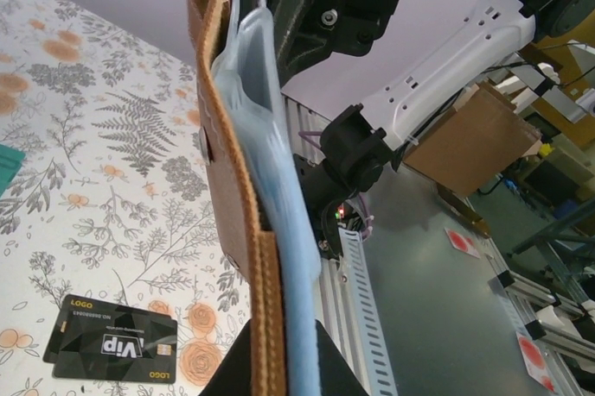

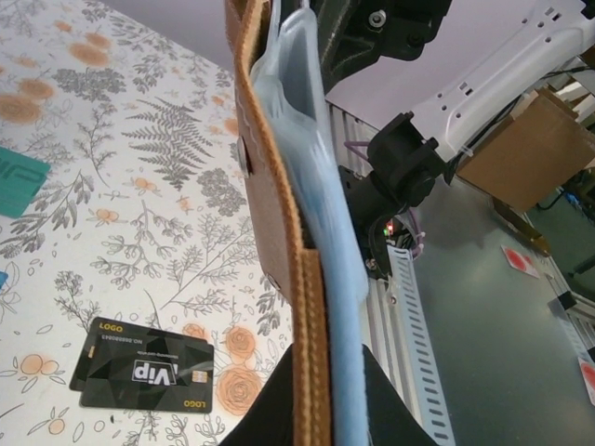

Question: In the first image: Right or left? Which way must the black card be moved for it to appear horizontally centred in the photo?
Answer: right

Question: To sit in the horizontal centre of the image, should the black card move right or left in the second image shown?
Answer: right

